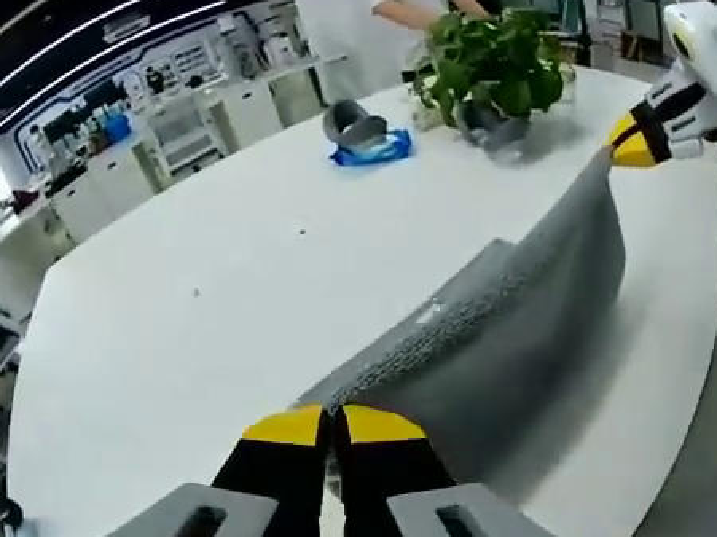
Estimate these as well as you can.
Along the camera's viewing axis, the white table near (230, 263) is 52.3 centimetres out.
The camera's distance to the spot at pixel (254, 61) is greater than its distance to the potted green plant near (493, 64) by 227.2 centimetres.
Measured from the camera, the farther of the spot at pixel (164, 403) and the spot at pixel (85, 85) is the spot at pixel (85, 85).
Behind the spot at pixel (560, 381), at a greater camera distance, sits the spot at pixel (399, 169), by 38.2 centimetres.
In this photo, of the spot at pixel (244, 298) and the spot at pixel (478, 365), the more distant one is the spot at pixel (244, 298).
